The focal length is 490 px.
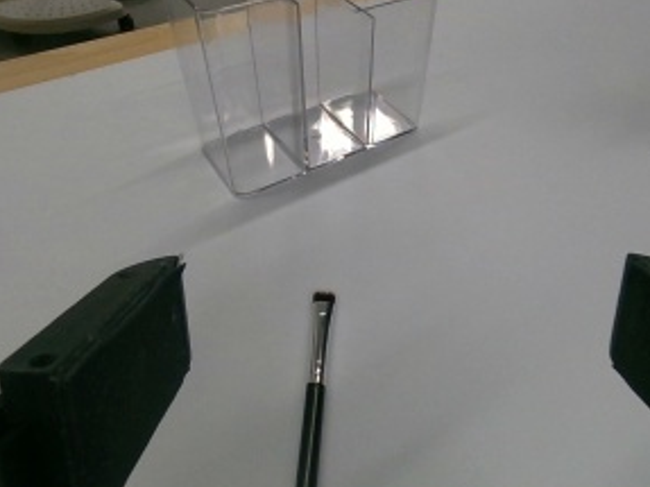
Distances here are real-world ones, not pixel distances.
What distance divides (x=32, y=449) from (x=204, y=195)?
222 mm

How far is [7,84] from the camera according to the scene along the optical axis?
0.40 meters

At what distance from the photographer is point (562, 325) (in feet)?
0.70

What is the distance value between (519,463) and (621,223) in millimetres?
150

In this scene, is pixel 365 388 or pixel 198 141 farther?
pixel 198 141

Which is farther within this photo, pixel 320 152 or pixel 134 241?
pixel 320 152

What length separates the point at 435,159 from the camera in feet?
0.96

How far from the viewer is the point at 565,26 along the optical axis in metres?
0.41

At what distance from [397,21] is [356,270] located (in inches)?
5.05

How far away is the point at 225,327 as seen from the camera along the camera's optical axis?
217 millimetres

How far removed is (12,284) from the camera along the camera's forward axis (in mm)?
236

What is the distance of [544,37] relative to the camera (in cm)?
40.1

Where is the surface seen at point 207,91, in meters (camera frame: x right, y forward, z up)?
(-0.055, 0.232, 0.071)

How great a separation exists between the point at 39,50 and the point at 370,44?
1.85 metres

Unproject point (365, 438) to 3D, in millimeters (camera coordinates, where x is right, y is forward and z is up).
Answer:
(15, 182, -73)

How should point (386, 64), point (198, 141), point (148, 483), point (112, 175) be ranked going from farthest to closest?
1. point (198, 141)
2. point (112, 175)
3. point (386, 64)
4. point (148, 483)

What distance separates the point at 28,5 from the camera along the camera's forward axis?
167.4 centimetres
